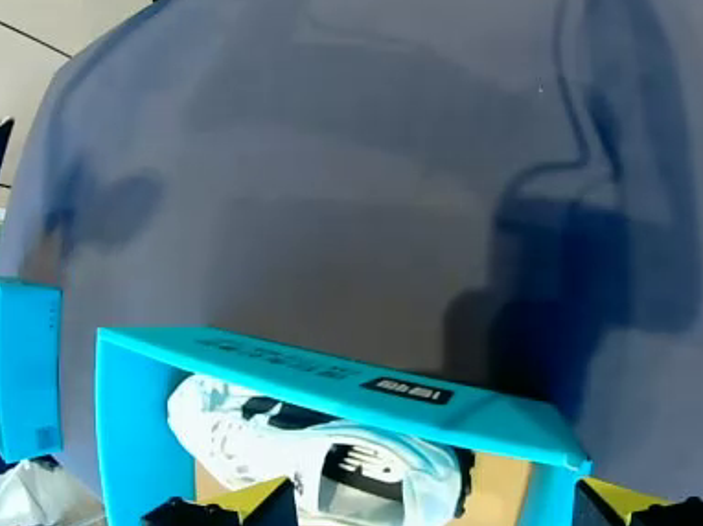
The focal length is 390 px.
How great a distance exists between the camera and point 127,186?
52.1 cm

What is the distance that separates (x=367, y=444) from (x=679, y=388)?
0.869 ft

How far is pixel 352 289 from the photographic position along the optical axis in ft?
1.148

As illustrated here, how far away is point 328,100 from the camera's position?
401 mm

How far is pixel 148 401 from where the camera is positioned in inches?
13.11

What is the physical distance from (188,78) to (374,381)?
1.727 feet

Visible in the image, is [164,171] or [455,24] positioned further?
[164,171]

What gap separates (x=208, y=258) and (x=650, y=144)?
18.35 inches

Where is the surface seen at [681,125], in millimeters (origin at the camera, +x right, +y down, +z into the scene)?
(301, -155, 260)

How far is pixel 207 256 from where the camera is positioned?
425mm

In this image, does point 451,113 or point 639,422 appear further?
point 451,113

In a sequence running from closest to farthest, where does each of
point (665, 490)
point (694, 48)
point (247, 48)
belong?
point (665, 490) < point (694, 48) < point (247, 48)

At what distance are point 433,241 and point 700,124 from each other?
0.303 meters

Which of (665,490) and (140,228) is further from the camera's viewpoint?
(140,228)

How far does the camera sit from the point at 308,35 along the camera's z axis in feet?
1.432

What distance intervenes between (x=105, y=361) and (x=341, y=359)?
0.216 metres

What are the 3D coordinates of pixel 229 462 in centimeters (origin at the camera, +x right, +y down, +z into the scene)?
(-10.6, 15.2, 27.4)

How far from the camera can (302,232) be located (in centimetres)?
38.0

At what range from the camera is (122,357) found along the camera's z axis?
0.999 feet

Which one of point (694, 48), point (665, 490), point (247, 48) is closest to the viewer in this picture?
point (665, 490)

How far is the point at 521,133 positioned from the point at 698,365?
0.262 meters

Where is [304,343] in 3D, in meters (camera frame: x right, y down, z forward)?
(-0.045, 0.073, 0.359)

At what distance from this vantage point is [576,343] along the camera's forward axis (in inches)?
10.62
